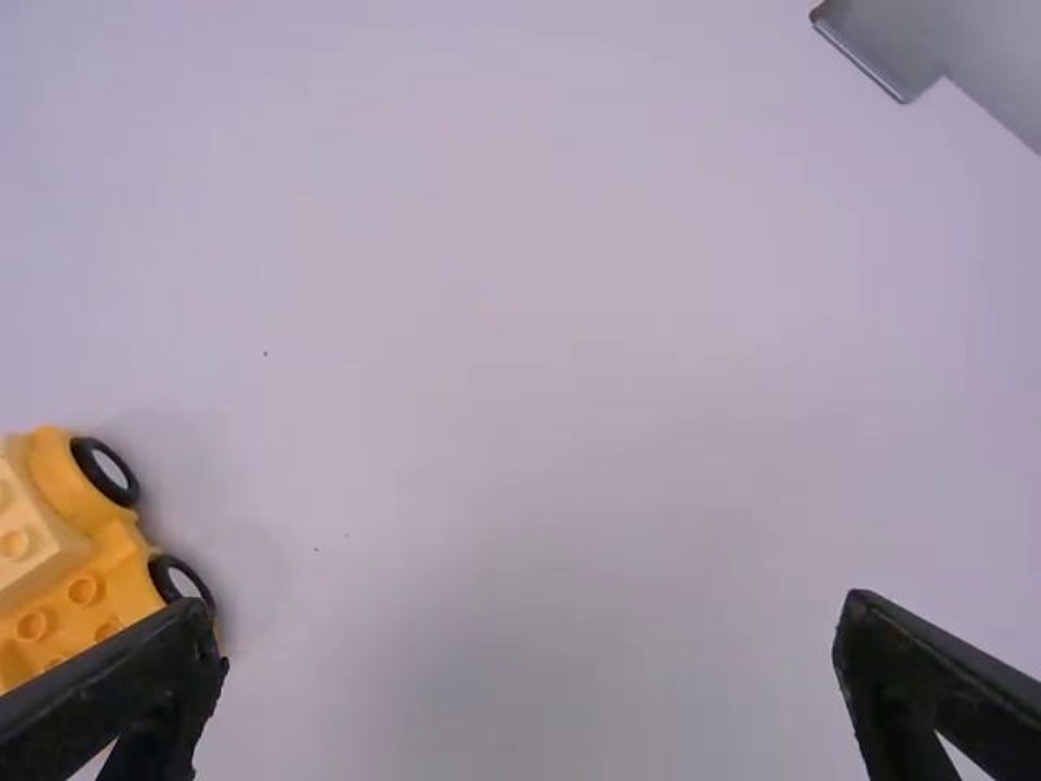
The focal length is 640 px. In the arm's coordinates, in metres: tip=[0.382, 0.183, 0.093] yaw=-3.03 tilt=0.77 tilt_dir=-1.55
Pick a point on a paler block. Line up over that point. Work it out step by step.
Paler block: at (31, 539)
Spot straight below the gripper: (497, 617)
Offset right in the image ≈ -0.129 m
Offset up in the image ≈ 0.022 m
Image right, in the arm's axes = (cos(yaw), sin(yaw)) = (cos(-3.03), sin(-3.03)) = (-0.994, -0.111)
Image up, in the arm's axes = (-sin(yaw), cos(yaw)) = (0.111, -0.994)
Move = offset right * image right + offset up * image up = -0.129 * (-0.994, -0.111) + 0.022 * (0.111, -0.994) = (0.131, -0.008) m
Target = tip + move = (0.382, 0.183) + (0.131, -0.008) = (0.513, 0.175) m
Distance to move = sqrt(0.131^2 + (-0.008)^2) = 0.131 m
Lined up before the move (within 0.02 m)? 0.131 >= 0.02, so no
